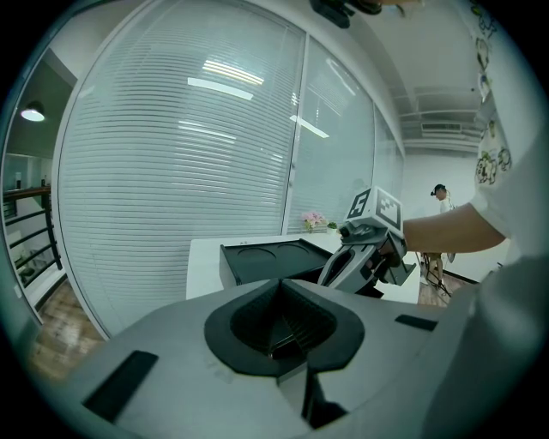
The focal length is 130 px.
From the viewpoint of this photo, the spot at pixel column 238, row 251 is 27 cm away.
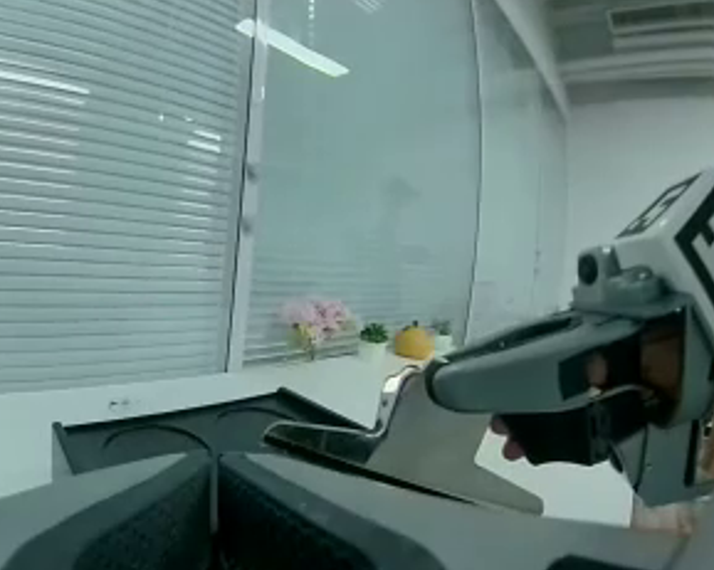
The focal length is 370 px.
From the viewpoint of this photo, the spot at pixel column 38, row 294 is 36 cm away.
